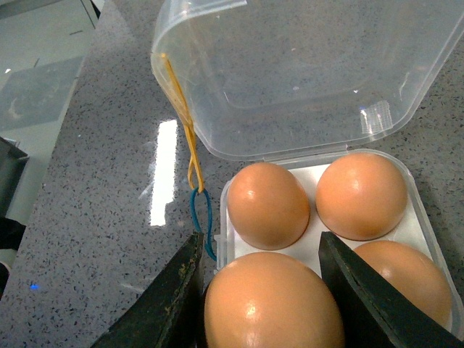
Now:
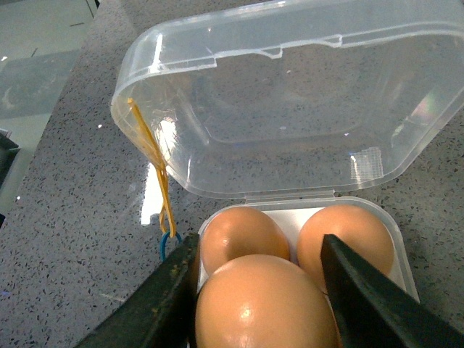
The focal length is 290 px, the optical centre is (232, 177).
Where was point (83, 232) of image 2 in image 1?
[109, 210]
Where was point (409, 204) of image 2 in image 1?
[418, 159]
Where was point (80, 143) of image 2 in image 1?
[99, 131]
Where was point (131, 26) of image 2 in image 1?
[137, 20]
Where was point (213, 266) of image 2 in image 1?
[240, 215]
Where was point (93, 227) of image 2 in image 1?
[119, 204]
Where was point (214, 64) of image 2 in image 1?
[244, 2]
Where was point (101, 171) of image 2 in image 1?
[120, 154]
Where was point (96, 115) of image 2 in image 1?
[111, 104]
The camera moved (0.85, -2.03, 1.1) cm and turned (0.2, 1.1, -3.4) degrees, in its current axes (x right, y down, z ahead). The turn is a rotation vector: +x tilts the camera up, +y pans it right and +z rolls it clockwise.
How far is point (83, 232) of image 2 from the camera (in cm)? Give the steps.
Match in image 1: (109, 210)
Lens distortion: small
Without the rotation = (109, 210) rotated by (-0.2, -1.1, 3.4) degrees = (101, 204)
Disparity in y = 204 - 232 = -28 px
Pixels from centre = 204 - 177 = 27 px
Depth = (focal length * move down - pixels from centre * move ahead) / disparity = (290 * (-2.03) - 27 * 1.1) / (-28) = (-588.7 - 29.7) / (-28) = -618.4 / (-28) = 22.1 cm
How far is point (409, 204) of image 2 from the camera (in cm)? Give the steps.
Match in image 1: (418, 159)
Lens distortion: small
Without the rotation = (418, 159) rotated by (-0.2, -1.1, 3.4) degrees = (411, 171)
Disparity in y = 171 - 204 = -33 px
Pixels from centre = 171 - 177 = -6 px
Depth = (focal length * move down - pixels from centre * move ahead) / disparity = (290 * (-2.03) - (-6) * 1.1) / (-33) = (-588.7 - (-6.6)) / (-33) = -582.1 / (-33) = 17.6 cm
